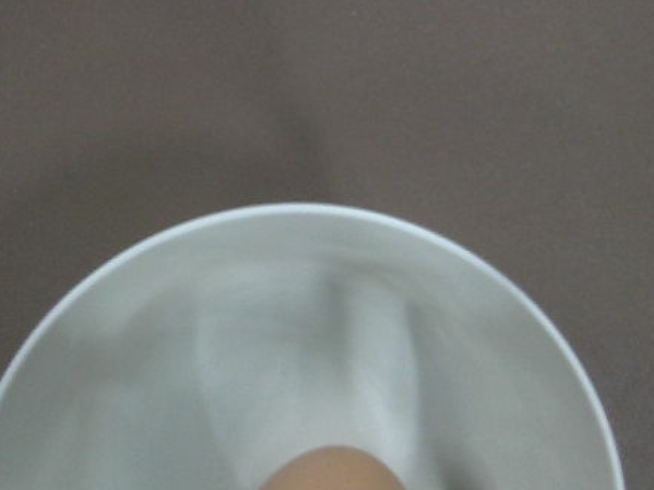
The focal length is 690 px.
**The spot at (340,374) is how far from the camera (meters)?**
Somewhere near 0.17 m.

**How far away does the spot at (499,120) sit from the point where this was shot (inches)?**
The depth is 7 in.

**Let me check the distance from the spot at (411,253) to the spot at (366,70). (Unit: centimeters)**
I get 5 cm.

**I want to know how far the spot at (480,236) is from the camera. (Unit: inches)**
Somewhere near 7 in.

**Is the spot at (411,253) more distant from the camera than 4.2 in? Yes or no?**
Yes

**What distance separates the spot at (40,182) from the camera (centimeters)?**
Around 16 cm.

